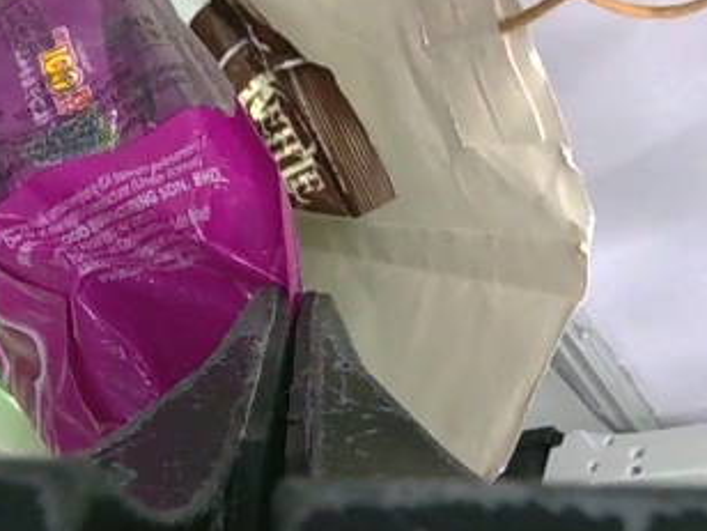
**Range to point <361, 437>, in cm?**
I'd estimate 8.6 cm.

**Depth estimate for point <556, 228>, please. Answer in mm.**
Somewhere near 305 mm.

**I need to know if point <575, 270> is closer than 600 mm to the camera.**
Yes

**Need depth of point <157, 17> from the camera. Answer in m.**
0.157 m or so.

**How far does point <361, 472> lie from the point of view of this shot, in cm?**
Maybe 7.7 cm.

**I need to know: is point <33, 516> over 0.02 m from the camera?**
Yes

